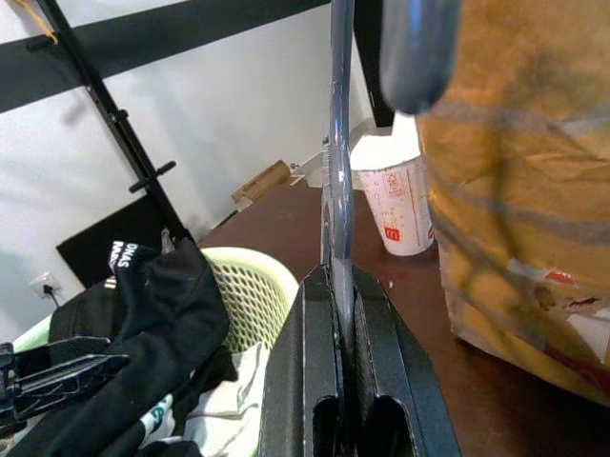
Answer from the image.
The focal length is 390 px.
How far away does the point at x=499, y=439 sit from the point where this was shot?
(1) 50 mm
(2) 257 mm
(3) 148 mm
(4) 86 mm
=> 2
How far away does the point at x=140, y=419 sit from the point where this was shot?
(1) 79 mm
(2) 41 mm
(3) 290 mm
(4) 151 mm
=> 3
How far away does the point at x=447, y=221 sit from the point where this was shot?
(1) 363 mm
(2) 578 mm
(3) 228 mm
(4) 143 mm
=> 3
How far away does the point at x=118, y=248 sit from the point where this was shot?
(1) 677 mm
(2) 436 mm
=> 2
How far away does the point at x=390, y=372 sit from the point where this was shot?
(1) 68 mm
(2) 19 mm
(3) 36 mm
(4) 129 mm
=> 1
